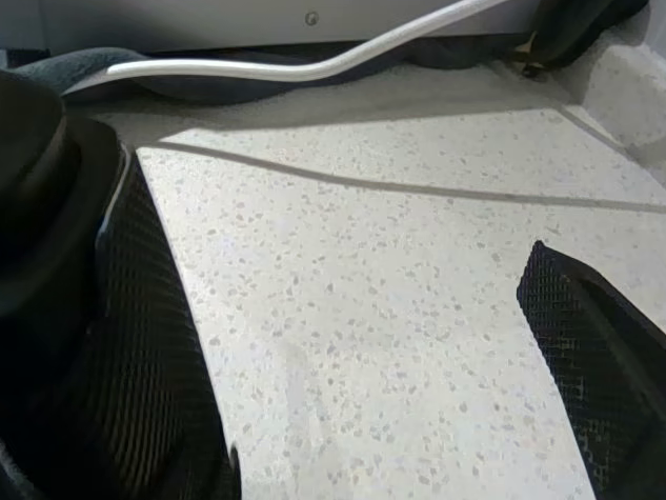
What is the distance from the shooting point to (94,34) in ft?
1.248

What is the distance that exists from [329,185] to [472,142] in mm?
101

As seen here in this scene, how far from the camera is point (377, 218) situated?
1.164 feet

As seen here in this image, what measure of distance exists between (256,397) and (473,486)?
0.085m

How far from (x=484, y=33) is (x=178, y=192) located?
245 millimetres

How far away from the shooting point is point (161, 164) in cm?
35.8

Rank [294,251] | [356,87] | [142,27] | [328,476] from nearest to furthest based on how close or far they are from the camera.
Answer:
[328,476], [294,251], [142,27], [356,87]

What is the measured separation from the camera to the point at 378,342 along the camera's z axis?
0.293m

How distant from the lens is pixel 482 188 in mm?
387

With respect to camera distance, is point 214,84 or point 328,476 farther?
point 214,84

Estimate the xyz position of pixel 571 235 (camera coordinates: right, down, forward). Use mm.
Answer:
(119, -6, 369)

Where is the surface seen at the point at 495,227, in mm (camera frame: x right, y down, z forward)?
(80, -10, 364)

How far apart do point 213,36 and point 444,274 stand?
20.2cm

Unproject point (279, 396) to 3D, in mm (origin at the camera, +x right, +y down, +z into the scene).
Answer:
(-21, 58, 263)

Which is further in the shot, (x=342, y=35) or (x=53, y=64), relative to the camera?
(x=342, y=35)

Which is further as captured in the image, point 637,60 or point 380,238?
point 637,60

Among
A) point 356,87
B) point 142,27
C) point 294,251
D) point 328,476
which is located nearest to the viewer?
point 328,476

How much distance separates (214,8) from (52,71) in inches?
4.22

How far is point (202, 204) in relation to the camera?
1.113ft

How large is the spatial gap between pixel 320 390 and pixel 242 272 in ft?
0.234

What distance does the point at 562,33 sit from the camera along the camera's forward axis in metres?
0.461

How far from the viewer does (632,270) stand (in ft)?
1.167

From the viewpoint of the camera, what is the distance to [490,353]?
0.300m
